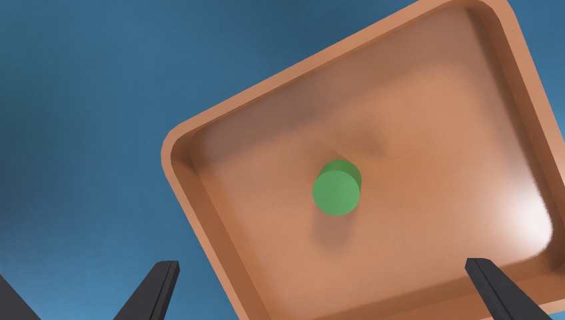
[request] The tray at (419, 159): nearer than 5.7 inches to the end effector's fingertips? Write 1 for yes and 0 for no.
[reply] 1
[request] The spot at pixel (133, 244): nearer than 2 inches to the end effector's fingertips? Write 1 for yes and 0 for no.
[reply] 0
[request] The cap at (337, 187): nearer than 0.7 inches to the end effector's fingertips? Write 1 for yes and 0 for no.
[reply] 0
